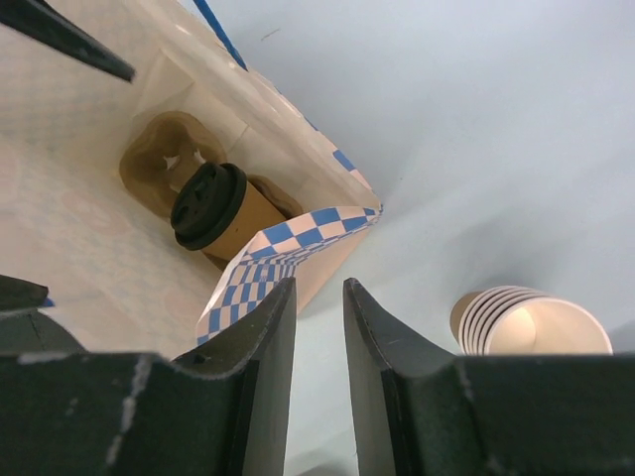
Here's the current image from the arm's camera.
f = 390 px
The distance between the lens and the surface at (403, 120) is 0.444 m.
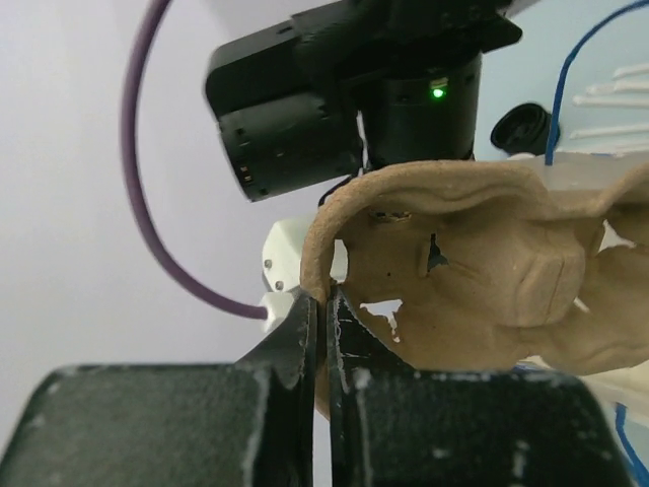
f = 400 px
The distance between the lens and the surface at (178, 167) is 0.666 m.
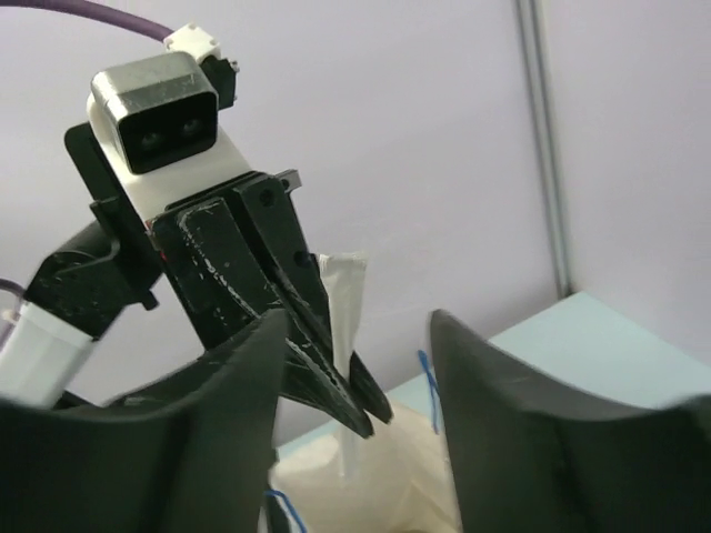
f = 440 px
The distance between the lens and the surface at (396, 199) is 0.758 m.
